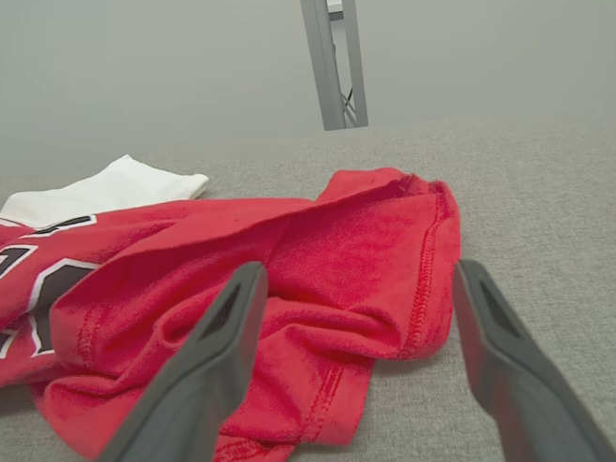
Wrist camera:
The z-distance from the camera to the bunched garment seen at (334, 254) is 8.2 inches.
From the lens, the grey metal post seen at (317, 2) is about 24.6 inches away.
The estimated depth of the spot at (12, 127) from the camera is 29.7 inches.
